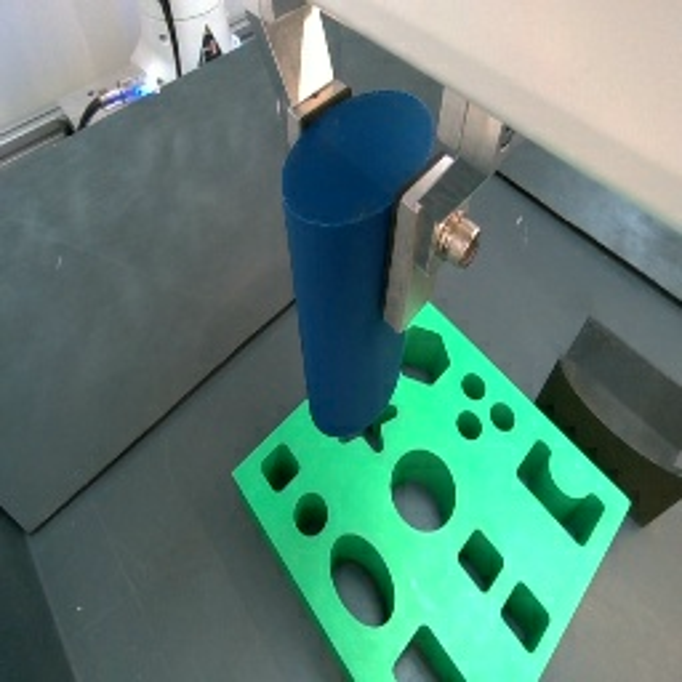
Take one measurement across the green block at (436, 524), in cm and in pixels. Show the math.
True span ≈ 22.8 cm
Endpoints: (326, 635), (544, 416)
Span in the image = √((544 - 326)² + (635 - 416)²) = 309 px
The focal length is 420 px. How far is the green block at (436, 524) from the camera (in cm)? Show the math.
Distance = focal length × true span / span in the image = 420 × 22.8 / 309 = 31.0 cm
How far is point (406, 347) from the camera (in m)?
0.433
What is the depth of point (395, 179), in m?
0.120
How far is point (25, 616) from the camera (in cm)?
31.0
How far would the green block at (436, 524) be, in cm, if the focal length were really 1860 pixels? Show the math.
Distance = focal length × true span / span in the image = 1860 × 22.8 / 309 = 137.2 cm
